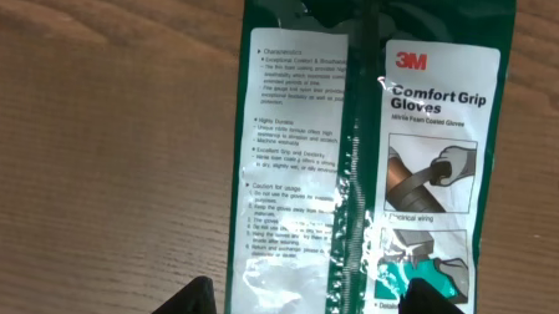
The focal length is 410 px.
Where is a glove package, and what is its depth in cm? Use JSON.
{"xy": [379, 31], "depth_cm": 20.1}
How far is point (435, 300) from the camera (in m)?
0.08
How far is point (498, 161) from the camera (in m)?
0.22
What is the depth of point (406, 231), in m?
0.20
